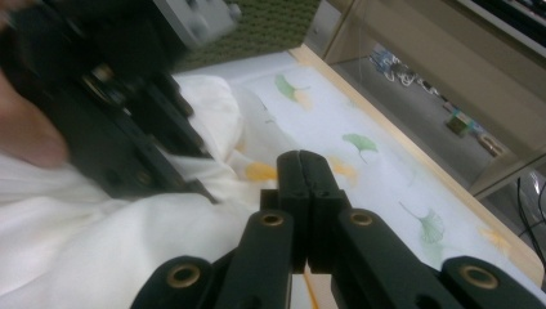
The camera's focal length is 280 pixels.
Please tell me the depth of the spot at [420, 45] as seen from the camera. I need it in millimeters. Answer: 1450 millimeters
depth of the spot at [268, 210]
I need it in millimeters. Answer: 74 millimeters
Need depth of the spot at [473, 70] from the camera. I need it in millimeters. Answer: 1342 millimeters
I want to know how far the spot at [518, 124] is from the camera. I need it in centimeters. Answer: 131.5 centimeters
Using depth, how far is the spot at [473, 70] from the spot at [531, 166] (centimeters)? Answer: 55.4 centimeters
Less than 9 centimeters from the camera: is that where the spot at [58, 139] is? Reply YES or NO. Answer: NO
